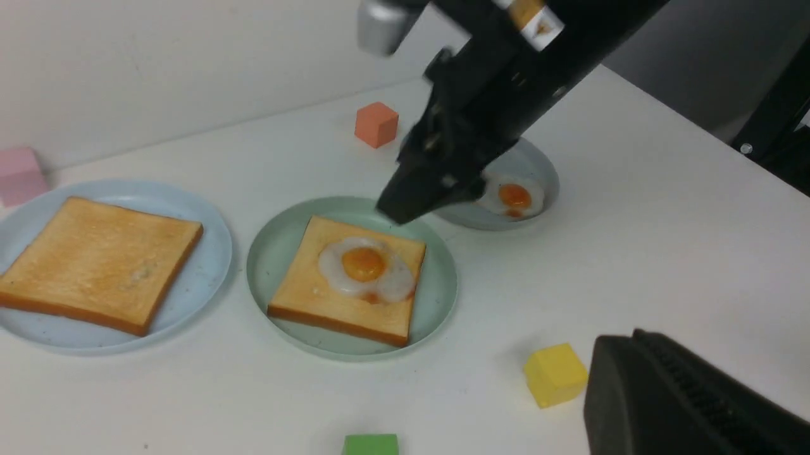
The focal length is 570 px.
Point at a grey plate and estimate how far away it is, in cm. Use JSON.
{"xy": [276, 242], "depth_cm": 53.0}
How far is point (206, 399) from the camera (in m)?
0.42
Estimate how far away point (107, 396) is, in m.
0.41
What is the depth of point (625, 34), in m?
0.28
